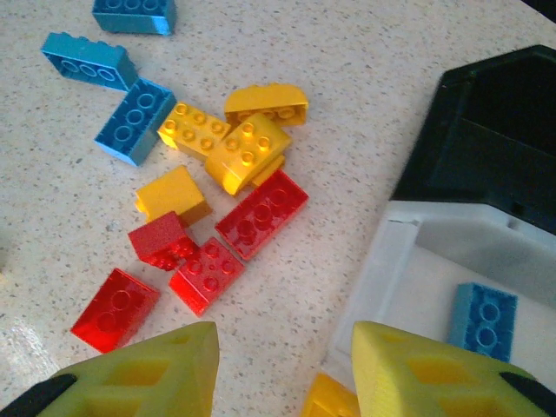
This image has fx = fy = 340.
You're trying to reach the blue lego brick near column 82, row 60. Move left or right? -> left
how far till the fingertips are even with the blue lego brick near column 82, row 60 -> 21.9 cm
